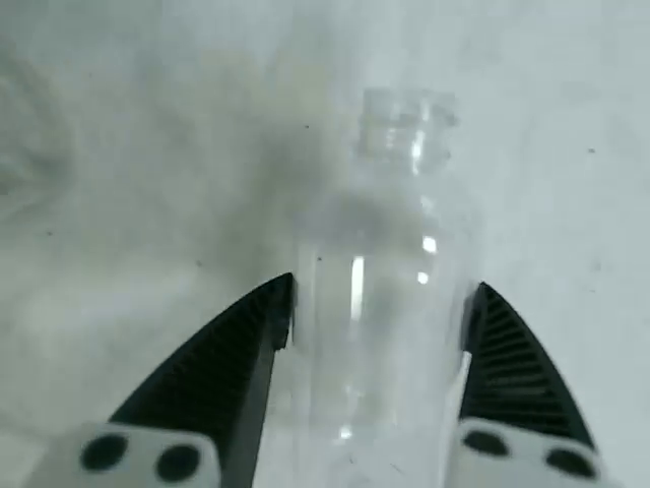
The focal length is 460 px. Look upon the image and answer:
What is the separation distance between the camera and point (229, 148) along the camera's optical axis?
5.16 inches

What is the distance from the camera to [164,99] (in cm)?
12.5

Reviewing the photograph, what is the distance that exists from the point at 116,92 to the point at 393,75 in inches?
3.03

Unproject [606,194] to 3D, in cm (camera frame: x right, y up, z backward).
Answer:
(9.1, 1.7, -15.4)

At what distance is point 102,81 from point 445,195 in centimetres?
10.3

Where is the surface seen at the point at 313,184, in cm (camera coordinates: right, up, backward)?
(-0.7, 1.8, -13.9)

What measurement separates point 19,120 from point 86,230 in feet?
0.11

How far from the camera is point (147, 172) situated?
0.426 feet

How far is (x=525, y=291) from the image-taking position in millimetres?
160

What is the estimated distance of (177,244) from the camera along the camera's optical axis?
13.8cm

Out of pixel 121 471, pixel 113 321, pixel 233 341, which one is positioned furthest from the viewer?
pixel 113 321

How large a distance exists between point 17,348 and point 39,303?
0.62 inches

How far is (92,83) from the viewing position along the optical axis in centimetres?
12.2

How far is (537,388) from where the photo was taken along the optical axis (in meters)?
0.09

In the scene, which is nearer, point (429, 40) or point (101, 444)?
point (101, 444)

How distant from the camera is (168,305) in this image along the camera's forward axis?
0.14 metres

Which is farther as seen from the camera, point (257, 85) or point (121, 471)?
point (257, 85)

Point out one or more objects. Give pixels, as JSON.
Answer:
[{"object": "single uncapped bottle", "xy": [390, 203]}]
